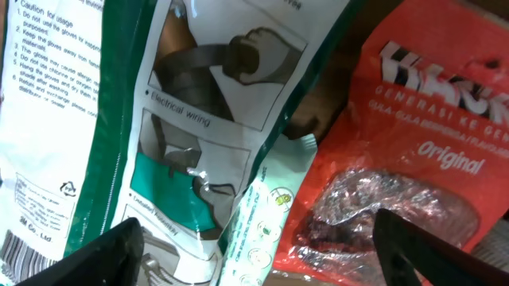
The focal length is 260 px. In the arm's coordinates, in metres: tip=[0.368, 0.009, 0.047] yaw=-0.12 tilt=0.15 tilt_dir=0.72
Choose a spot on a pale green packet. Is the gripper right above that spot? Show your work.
Pale green packet: pixel (251, 235)
Spot straight below the gripper: (246, 196)
Offset right in the image ≈ 0.003 m
Offset up in the image ≈ -0.024 m
Image right, in the arm's axes = (cos(yaw), sin(yaw)) = (cos(-0.12), sin(-0.12)) = (0.993, -0.120)
Image up, in the arm's axes = (-sin(yaw), cos(yaw)) = (0.120, 0.993)
Move = offset right · image right + offset up · image up = 0.003 · (0.993, -0.120) + (-0.024) · (0.120, 0.993) = (0.000, -0.024) m
New position = tip + move = (0.368, 0.009) + (0.000, -0.024) = (0.368, -0.015) m
Distance to move = √(0.000² + (-0.024)²) = 0.024 m
Lined up (within 0.02 m)? 0.024 ≥ 0.02, so no
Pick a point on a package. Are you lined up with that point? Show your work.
Package: pixel (412, 156)
Spot straight below the gripper: (246, 196)
Offset right in the image ≈ 0.072 m
Offset up in the image ≈ 0.023 m
Image right, in the arm's axes = (cos(yaw), sin(yaw)) = (cos(-0.12), sin(-0.12)) = (0.993, -0.120)
Image up, in the arm's axes = (-sin(yaw), cos(yaw)) = (0.120, 0.993)
Move = offset right · image right + offset up · image up = 0.072 · (0.993, -0.120) + 0.023 · (0.120, 0.993) = (0.074, 0.014) m
New position = tip + move = (0.368, 0.009) + (0.074, 0.014) = (0.442, 0.023) m
Distance to move = √(0.074² + 0.014²) = 0.075 m
Lined up (within 0.02 m)? 0.075 ≥ 0.02, so no
